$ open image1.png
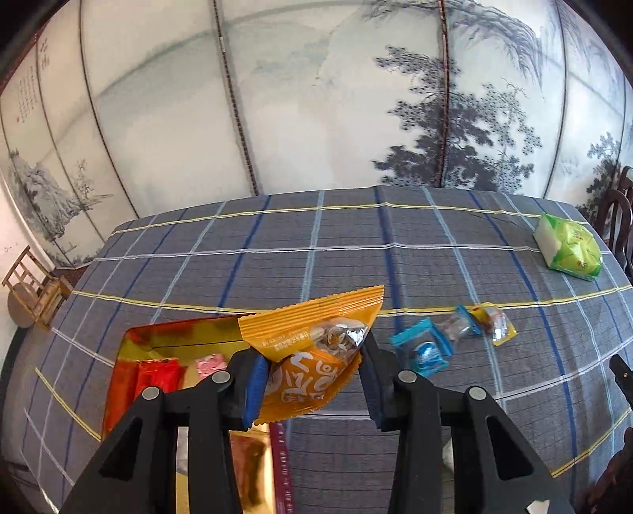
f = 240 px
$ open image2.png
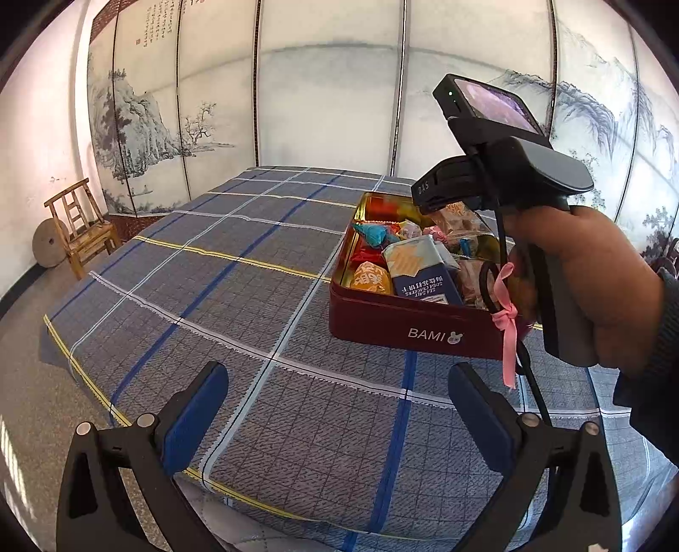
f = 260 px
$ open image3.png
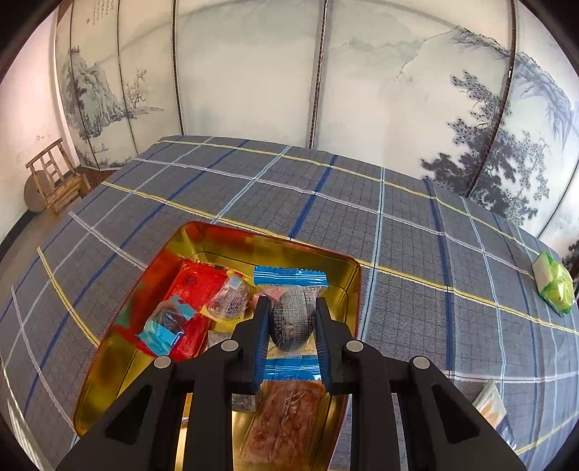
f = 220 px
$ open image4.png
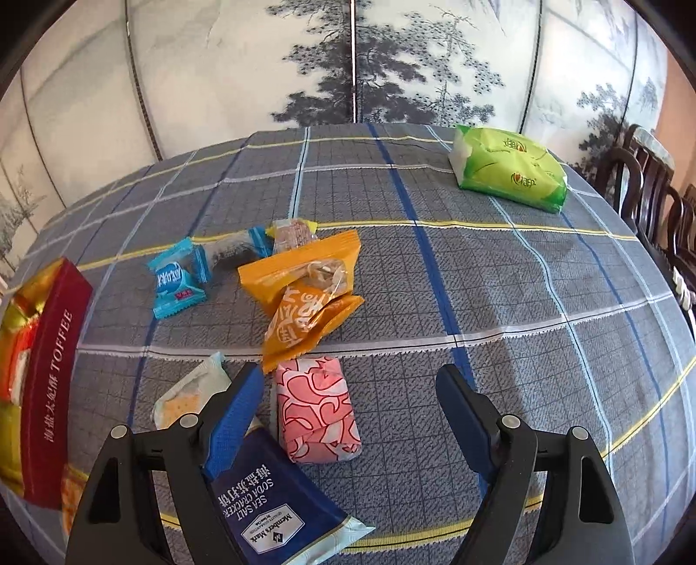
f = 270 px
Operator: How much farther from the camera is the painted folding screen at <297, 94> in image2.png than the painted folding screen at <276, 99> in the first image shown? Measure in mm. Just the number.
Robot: 228
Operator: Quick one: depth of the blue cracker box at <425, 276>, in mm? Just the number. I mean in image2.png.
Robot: 232
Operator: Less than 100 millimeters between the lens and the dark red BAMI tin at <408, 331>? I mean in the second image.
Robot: no
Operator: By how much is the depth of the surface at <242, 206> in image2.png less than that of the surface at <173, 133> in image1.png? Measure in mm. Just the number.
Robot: 66
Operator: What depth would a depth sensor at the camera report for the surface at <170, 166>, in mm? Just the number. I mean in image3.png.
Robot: 395
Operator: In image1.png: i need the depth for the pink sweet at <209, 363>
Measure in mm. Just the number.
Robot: 206
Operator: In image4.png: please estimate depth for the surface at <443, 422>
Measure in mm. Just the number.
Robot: 124
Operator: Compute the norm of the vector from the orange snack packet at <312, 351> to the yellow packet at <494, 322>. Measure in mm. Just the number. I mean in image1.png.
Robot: 217
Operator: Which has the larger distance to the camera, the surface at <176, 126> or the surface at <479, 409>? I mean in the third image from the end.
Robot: surface at <176, 126>
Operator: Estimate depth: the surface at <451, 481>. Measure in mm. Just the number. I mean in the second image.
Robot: 119
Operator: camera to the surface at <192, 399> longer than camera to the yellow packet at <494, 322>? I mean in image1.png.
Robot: no
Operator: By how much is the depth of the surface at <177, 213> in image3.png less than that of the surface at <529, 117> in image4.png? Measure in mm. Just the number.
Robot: 219
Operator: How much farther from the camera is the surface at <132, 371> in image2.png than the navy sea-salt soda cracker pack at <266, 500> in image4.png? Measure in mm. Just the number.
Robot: 74
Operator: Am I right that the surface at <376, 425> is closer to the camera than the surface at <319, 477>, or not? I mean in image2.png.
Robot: no
